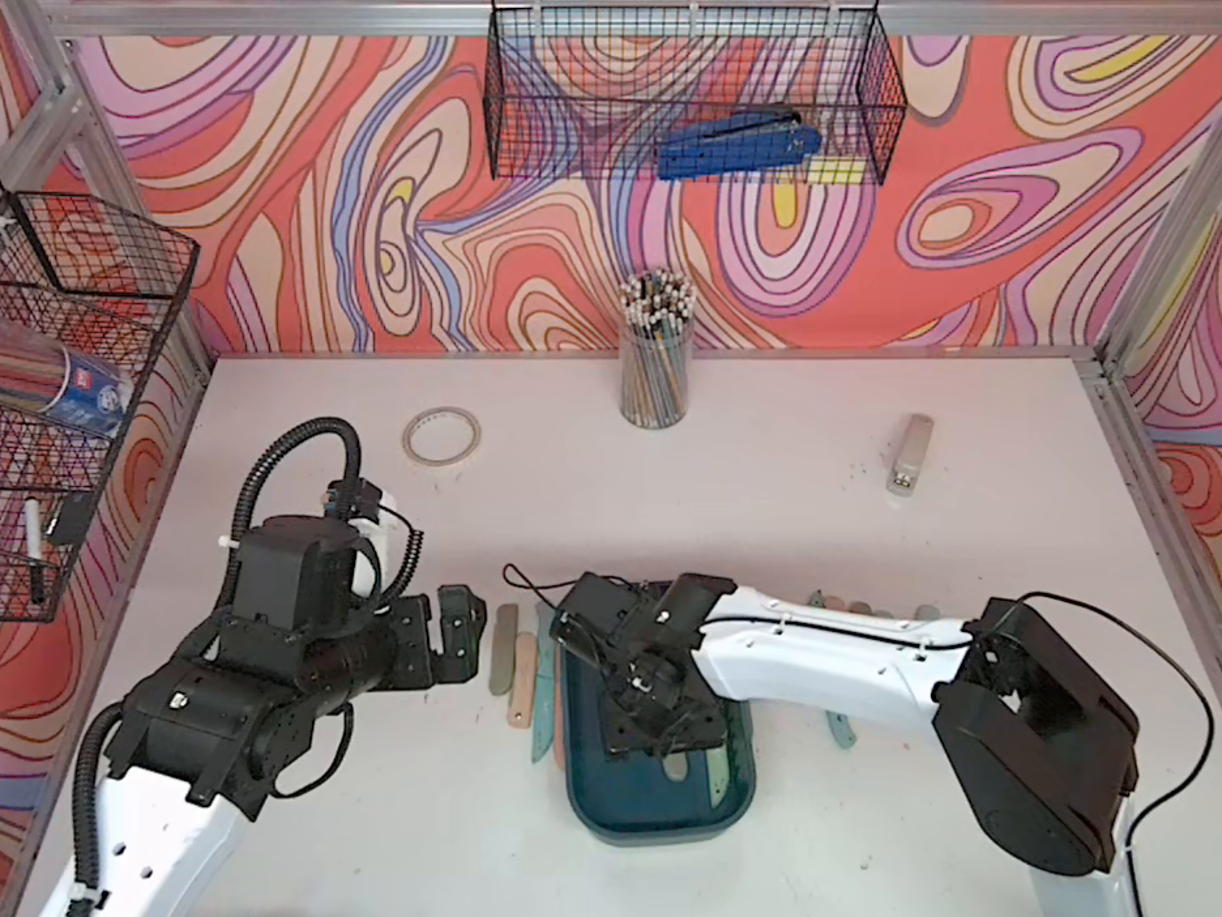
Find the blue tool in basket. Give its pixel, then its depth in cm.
(746, 141), 83.3 cm
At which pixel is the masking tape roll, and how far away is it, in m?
(432, 409), 1.174 m
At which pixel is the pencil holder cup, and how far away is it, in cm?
(656, 308), 102.5 cm
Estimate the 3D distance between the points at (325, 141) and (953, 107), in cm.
67.8
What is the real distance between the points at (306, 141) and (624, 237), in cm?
37.1
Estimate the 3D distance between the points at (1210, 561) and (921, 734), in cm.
73.9
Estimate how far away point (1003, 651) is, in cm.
55.1
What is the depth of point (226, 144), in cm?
104.0
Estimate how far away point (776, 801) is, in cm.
87.8
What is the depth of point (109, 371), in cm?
78.9
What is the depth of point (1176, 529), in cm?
111.5
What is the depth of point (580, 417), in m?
1.168
